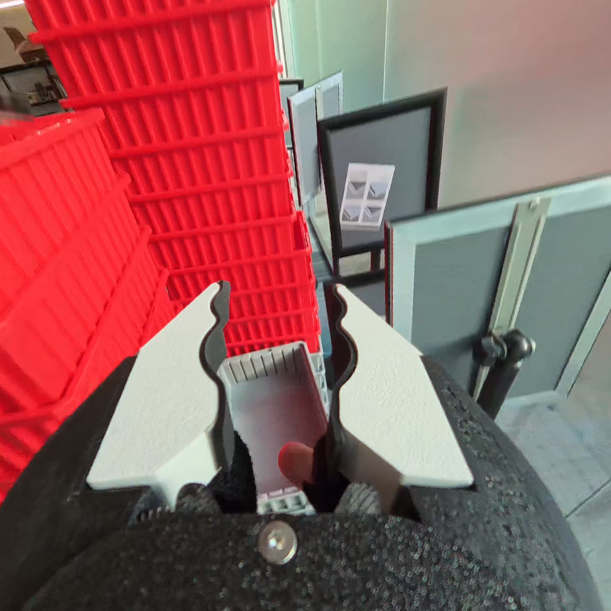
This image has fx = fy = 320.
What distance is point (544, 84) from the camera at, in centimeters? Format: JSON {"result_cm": 47}
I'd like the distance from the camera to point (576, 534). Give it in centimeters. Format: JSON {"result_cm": 106}
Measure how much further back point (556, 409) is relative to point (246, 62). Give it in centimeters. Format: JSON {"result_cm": 81}
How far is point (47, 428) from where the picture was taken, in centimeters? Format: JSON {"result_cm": 28}
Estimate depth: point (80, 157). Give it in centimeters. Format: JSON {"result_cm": 41}
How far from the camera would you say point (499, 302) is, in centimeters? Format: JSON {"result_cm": 35}
